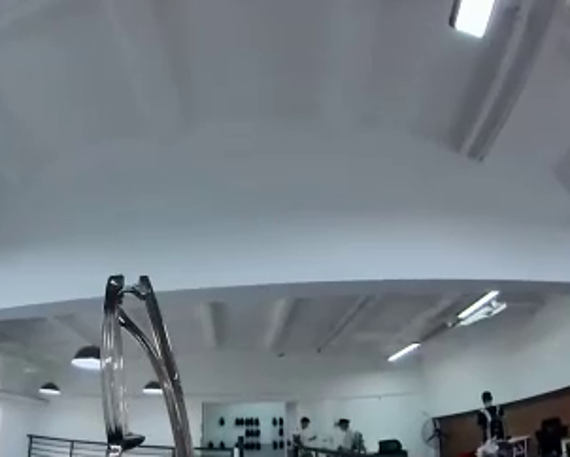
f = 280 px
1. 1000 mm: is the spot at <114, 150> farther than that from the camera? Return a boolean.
true
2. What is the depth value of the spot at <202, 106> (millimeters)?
The depth is 1876 mm.
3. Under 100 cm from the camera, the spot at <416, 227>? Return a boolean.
false
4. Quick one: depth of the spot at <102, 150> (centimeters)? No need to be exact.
It's 178 cm away.
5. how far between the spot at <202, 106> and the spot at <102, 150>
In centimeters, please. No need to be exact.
I get 74 cm.
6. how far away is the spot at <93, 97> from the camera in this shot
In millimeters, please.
Roughly 1558 mm.
